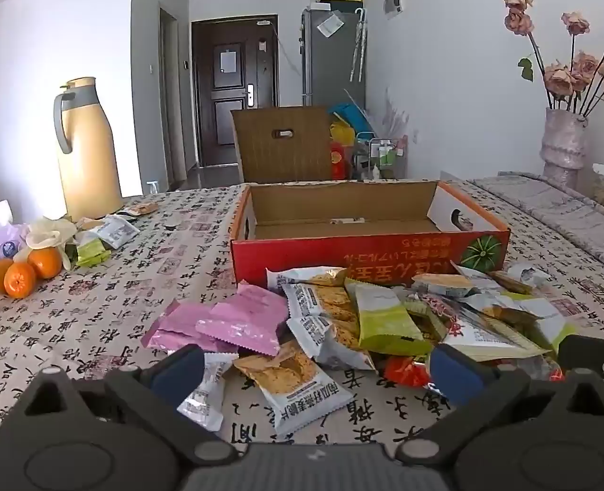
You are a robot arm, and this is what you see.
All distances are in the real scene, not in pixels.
From the spot at (x=342, y=425), how far is the spot at (x=180, y=217)?
roughly 52 cm
More than 100 cm between the camera and the spot at (x=141, y=139)? Yes or no?
yes
Is the spot at (x=180, y=217) at a shallower depth than the spot at (x=342, y=425)? Yes or no?
no
Checking: how far is the spot at (x=473, y=371) from my camera right now?
Somewhere near 9 cm.
hey which is further back, the spot at (x=103, y=390) or the spot at (x=483, y=110)
The spot at (x=483, y=110) is further.
Range to the spot at (x=20, y=354)?
Estimated at 28 cm.
What's the spatial distance between the spot at (x=20, y=354) and the spot at (x=473, y=371)?
Somewhere around 41 cm.
